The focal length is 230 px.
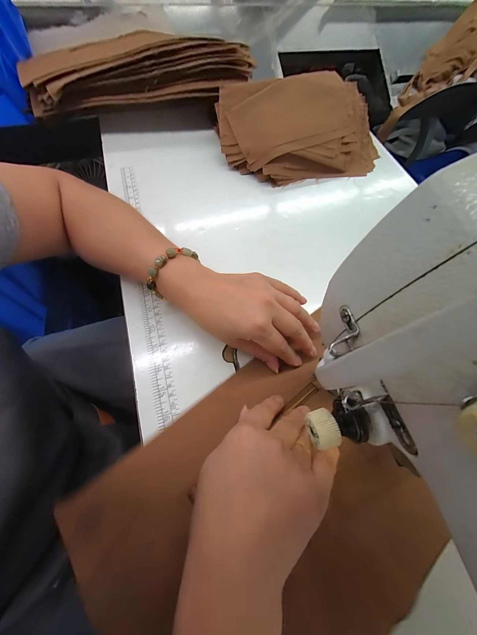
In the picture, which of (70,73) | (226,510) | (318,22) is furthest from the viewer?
(318,22)

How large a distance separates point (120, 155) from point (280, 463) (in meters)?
0.50

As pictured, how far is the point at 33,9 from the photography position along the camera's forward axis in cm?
50.6

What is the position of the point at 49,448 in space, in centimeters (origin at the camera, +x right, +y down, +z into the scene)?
(-19.9, 13.8, 23.9)

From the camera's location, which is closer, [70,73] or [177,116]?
[70,73]

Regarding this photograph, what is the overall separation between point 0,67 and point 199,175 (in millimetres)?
344

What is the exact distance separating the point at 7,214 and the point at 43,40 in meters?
0.63

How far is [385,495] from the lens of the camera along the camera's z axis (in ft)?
0.70

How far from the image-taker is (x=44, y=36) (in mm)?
501

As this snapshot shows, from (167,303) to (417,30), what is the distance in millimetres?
1168

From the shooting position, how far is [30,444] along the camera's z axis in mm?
213

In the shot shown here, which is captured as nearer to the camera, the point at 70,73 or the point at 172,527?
the point at 172,527

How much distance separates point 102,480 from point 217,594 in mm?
141

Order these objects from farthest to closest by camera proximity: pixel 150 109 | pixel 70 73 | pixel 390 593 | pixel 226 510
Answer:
pixel 150 109, pixel 70 73, pixel 390 593, pixel 226 510

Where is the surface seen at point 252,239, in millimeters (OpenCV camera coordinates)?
(29, -162, 470)

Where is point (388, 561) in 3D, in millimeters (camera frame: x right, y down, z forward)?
(124, 202, 187)

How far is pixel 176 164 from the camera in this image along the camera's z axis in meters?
0.40

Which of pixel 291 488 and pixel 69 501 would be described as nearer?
pixel 291 488

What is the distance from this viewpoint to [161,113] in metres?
0.46

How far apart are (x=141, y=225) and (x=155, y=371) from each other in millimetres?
168

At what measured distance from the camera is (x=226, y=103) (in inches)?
15.13

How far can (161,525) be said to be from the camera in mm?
197

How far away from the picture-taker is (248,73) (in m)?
0.39
